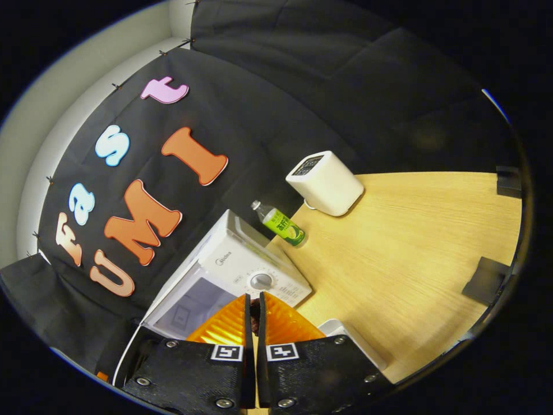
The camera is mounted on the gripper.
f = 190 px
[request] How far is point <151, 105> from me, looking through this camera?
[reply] roughly 0.643m
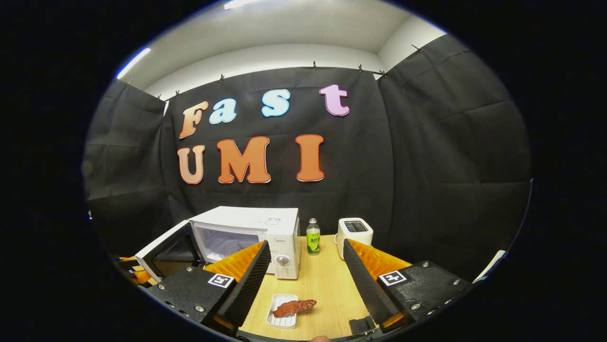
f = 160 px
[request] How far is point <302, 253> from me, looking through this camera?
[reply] roughly 0.646m
